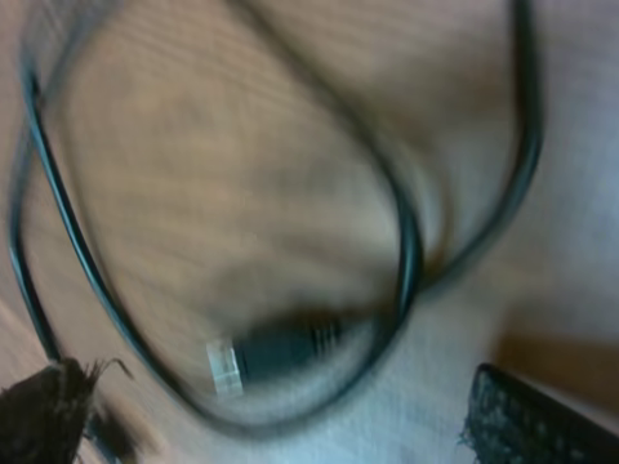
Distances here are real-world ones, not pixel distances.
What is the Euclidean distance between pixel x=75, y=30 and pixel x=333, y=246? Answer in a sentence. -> Pixel x=75, y=30 and pixel x=333, y=246 are 133 mm apart.
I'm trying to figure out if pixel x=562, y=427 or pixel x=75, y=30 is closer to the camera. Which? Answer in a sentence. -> Checking pixel x=562, y=427 against pixel x=75, y=30, the one with less depth is pixel x=562, y=427.
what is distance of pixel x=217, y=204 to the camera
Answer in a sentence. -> The image puts pixel x=217, y=204 at a depth of 138 mm.
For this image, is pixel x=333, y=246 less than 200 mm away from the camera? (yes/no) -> Yes.
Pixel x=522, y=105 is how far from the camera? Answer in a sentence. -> Pixel x=522, y=105 is at a depth of 102 mm.
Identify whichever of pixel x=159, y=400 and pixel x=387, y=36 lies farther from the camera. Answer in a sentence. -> Comparing pixel x=387, y=36 and pixel x=159, y=400, the more distant object is pixel x=159, y=400.
